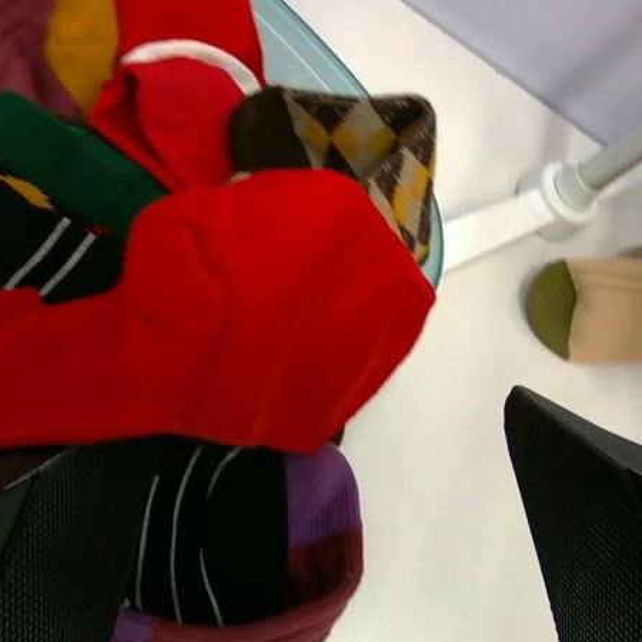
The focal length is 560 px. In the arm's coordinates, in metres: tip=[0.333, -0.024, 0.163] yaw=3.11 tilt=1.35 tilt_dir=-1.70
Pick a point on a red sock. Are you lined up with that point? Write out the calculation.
Red sock: at (216, 318)
Spot straight below the gripper: (295, 432)
Error right in the picture ≈ -0.036 m
Error up in the picture ≈ 0.009 m
Picture right, in the arm's axes = (cos(yaw), sin(yaw)) = (cos(3.11), sin(3.11)) = (-1.000, 0.032)
Picture up, in the arm's axes = (-sin(yaw), cos(yaw)) = (-0.032, -1.000)
Move = error right × picture right + error up × picture up = -0.036 × (-1.000, 0.032) + 0.009 × (-0.032, -1.000) = (0.036, -0.010) m
Target = tip + move = (0.333, -0.024) + (0.036, -0.010) = (0.369, -0.034) m
Distance to move = √(0.036² + (-0.010)²) = 0.037 m
Lined up (within 0.02 m)? 0.037 ≥ 0.02, so no
